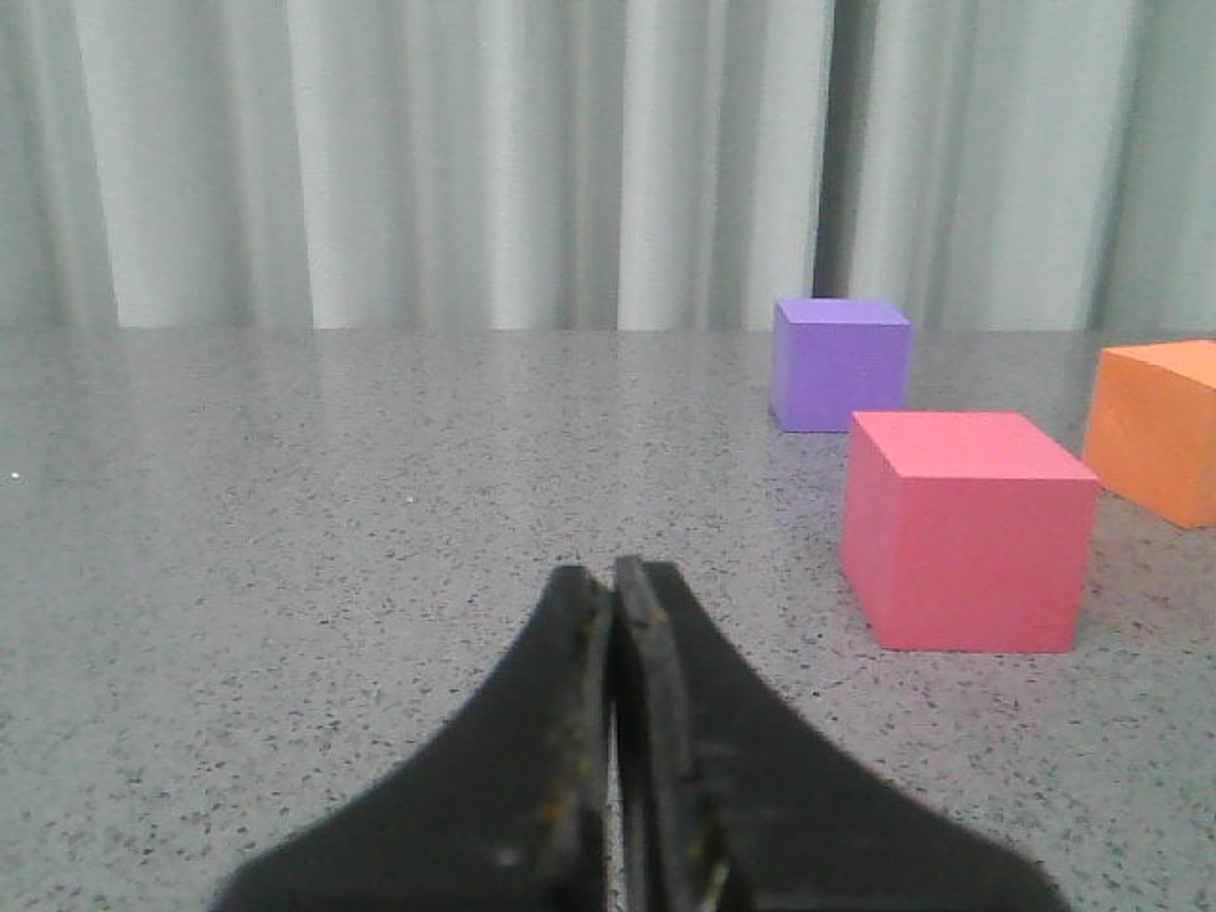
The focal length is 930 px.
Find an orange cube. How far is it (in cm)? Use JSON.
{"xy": [1150, 441], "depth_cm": 40.0}
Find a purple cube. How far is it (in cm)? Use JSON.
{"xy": [842, 352], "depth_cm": 47.7}
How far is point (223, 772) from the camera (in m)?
0.244
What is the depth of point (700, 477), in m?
0.432
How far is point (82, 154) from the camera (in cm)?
67.3
